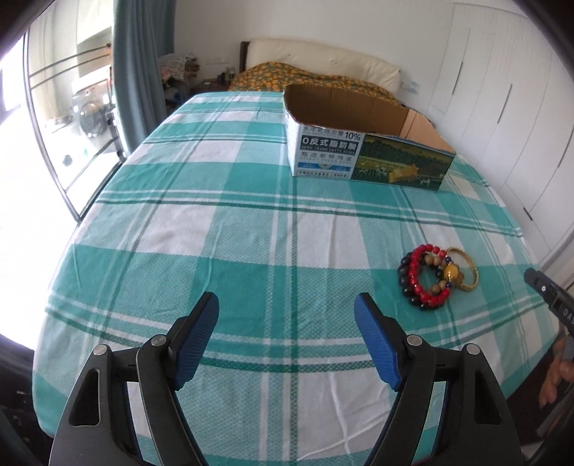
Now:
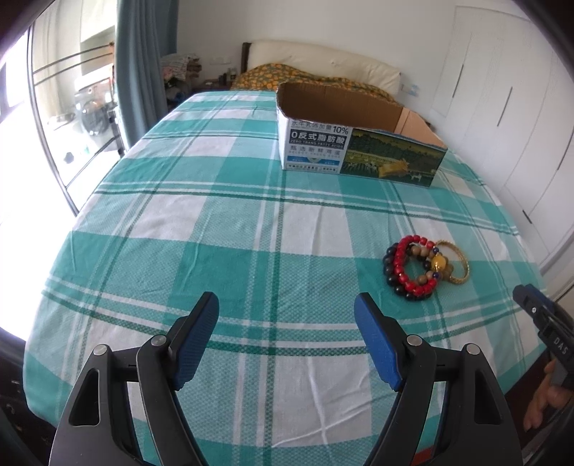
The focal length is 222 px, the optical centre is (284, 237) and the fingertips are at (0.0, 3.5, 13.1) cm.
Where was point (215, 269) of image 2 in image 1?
[230, 286]
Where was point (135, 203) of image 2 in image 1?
[140, 214]
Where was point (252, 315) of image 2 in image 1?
[272, 334]
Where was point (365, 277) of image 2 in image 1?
[381, 289]
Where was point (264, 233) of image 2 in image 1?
[279, 246]
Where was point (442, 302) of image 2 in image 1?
[453, 310]
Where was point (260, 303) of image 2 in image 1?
[280, 320]
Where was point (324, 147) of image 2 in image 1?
[335, 153]
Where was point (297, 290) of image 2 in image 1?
[316, 305]
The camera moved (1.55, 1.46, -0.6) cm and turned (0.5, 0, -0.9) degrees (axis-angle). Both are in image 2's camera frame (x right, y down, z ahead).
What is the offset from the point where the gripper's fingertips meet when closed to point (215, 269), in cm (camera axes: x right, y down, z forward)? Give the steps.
In image 1: (230, 286)
Lens distortion: small
With the camera's turn undone = (230, 286) rotated by (-0.5, 0, 0.9) degrees = (229, 287)
Shift in y = 287 - 269 = 18 px
Pixels from centre = 287 - 237 = 50 px
Depth = (focal length · move down - pixels from centre · move ahead) / shift = (222 · 1.46 - 50 · (-0.6)) / 18 = (324.12 - (-30)) / 18 = 354.12 / 18 = 19.7 cm
Right of the camera ≈ -6.5 cm
Down from the camera ≈ 3.0 cm
From the fingertips = (right, down, depth) - fingertips = (-6.5, 3.0, 19.7) - (0.0, 3.5, 13.1) = (-6.5, -0.5, 6.6) cm
Would the fingertips close on that exact spot? no
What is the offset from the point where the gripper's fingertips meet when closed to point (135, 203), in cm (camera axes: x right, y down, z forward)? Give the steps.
In image 1: (140, 214)
Lens distortion: too large to triangulate
Depth by eye ≈ 23.5 cm
Right of the camera ≈ -19.1 cm
Down from the camera ≈ -4.4 cm
From the fingertips = (right, down, depth) - fingertips = (-19.1, -4.4, 23.5) - (0.0, 3.5, 13.1) = (-19.1, -7.9, 10.4) cm
Would the fingertips close on that exact spot? no
